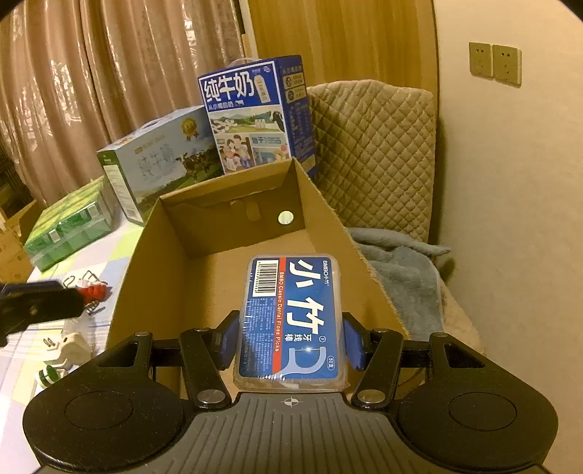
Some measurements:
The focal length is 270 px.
Straight-line distance, the quilted cushion seen at 375,157 to pixel 226,72: 424 mm.
Straight-line distance, the open brown cardboard box seen at 146,248 to the white plug seen at 69,346: 205 mm.
Straight-line distance, the green pack seen at 69,226 to pixel 324,354: 699 mm.
Straight-line distance, the grey cloth seen at 405,274 to pixel 412,310: 95 mm.
Straight-line distance, pixel 394,165 to pixel 311,379: 693 mm.
Straight-line distance, pixel 195,262 to pixel 282,133: 297 mm.
Pixel 226,72 is at a depth of 461 mm.
